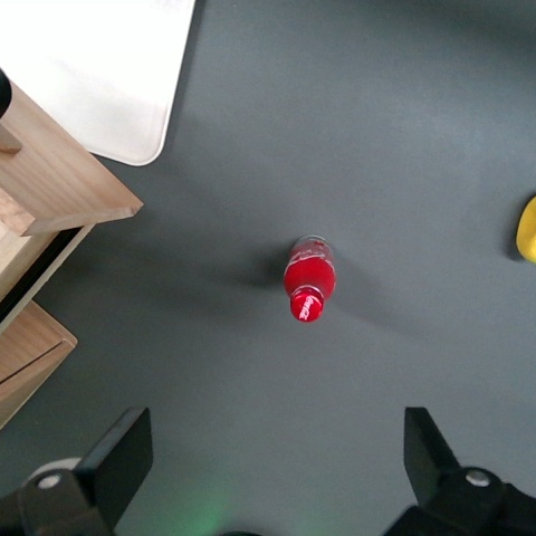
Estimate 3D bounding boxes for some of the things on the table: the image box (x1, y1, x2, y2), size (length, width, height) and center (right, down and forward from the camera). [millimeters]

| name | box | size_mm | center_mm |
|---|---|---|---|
| red soda bottle | [284, 236, 336, 322] | [48, 42, 193] | [45, -2, 450] |

